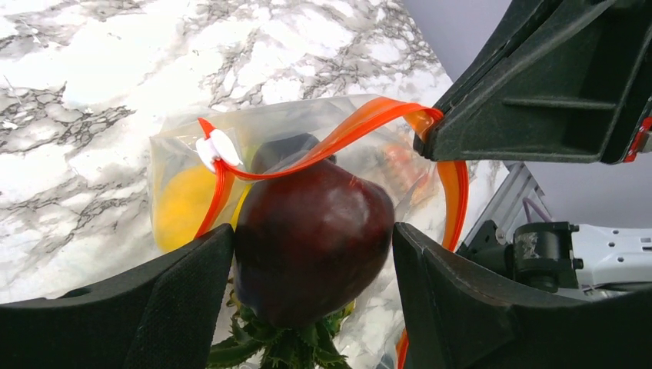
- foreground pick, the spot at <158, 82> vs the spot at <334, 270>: the spot at <334, 270>
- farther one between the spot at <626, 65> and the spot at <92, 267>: the spot at <92, 267>
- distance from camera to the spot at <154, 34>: 357 mm
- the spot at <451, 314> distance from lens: 82 mm
